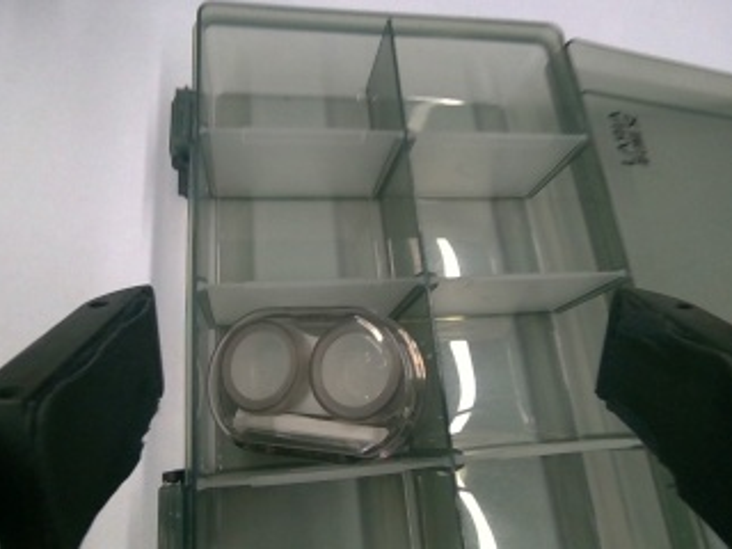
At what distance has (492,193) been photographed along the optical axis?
20.0 centimetres

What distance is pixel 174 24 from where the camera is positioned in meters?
0.20

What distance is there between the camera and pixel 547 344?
0.615ft

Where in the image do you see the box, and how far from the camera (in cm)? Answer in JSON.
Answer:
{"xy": [309, 158], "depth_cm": 16.2}

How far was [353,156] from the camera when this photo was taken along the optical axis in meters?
0.16

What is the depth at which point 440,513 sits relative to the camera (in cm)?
13.8

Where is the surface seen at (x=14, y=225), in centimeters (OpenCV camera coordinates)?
(-12.2, -1.7, 16.4)

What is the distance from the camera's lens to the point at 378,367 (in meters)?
0.13

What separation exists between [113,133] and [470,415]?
167 millimetres

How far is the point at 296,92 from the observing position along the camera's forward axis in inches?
7.88

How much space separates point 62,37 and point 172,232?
3.82 inches

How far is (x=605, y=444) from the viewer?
149 mm

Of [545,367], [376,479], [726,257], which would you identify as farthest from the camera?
[726,257]

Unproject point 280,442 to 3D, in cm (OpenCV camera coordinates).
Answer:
(-2.3, 4.4, 13.0)

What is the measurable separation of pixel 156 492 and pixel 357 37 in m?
0.17

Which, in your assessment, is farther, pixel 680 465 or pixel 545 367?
pixel 545 367

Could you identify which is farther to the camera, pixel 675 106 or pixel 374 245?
pixel 675 106

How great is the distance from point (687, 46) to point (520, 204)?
147 mm
